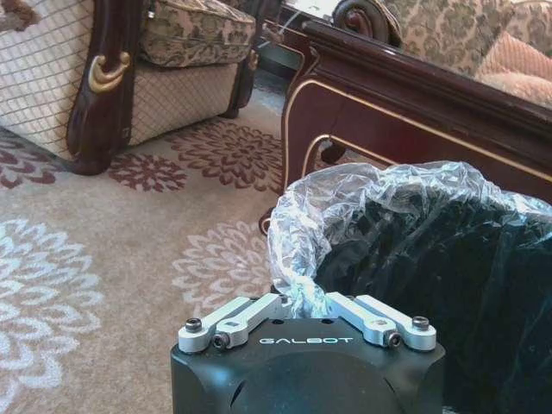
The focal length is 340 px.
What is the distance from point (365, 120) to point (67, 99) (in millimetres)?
652

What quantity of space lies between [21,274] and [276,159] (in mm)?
946

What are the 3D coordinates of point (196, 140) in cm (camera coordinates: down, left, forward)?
(-26.9, 30.3, 127.2)

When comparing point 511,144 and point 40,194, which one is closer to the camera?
point 511,144

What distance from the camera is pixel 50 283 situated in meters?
0.596

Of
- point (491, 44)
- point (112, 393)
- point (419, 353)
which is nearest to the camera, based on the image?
point (419, 353)

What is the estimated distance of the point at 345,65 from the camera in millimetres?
666

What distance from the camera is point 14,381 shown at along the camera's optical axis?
0.459 metres

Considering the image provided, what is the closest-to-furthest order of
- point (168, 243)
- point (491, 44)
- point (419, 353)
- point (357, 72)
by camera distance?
point (419, 353)
point (357, 72)
point (168, 243)
point (491, 44)

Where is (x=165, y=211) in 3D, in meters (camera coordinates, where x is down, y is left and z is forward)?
(0.000, 0.286, 0.868)

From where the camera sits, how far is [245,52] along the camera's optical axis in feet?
4.100

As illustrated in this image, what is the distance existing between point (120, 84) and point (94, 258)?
42.3cm

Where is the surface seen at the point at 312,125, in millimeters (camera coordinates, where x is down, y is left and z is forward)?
(-191, -79, 750)

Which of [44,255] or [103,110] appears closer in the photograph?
[44,255]

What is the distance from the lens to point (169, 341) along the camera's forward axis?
573mm

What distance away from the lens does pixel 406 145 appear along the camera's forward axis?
0.698 metres

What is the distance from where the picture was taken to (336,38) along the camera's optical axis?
0.629m

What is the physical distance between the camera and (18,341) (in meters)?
0.502

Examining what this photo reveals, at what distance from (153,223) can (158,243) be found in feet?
0.238

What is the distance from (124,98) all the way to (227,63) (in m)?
0.482

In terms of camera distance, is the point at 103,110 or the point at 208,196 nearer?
the point at 103,110

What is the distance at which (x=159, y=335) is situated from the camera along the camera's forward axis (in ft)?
1.900

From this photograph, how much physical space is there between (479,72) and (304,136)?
1796 mm
